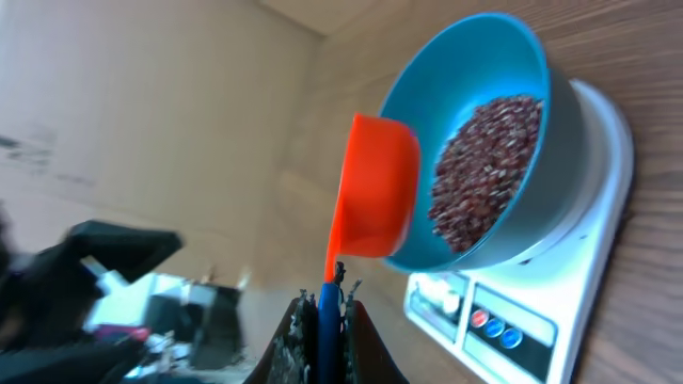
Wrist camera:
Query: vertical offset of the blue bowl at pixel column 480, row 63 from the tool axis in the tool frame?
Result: 51 millimeters up
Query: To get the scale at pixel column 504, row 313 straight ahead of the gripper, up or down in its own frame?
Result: down
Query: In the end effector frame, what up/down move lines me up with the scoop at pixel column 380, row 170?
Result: 24 millimeters up
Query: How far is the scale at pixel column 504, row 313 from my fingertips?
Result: 190 millimeters
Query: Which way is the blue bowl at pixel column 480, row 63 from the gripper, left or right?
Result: right
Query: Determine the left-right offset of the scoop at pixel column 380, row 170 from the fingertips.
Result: 15 millimeters to the right
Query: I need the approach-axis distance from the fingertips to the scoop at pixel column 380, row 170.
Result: 49 millimeters
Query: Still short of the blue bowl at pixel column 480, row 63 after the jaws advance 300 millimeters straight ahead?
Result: no
